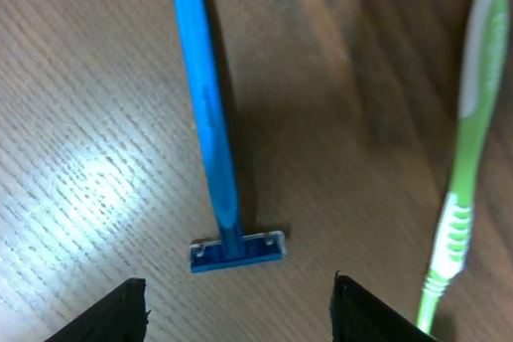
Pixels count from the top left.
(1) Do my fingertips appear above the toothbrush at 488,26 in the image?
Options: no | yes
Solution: no
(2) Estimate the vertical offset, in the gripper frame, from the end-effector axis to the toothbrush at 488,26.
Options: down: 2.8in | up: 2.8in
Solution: up: 2.8in
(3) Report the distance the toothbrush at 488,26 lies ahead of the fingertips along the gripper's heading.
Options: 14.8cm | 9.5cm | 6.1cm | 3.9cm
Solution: 6.1cm
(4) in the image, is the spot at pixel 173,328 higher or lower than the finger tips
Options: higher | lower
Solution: lower
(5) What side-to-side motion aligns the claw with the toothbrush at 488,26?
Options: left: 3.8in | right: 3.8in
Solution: right: 3.8in
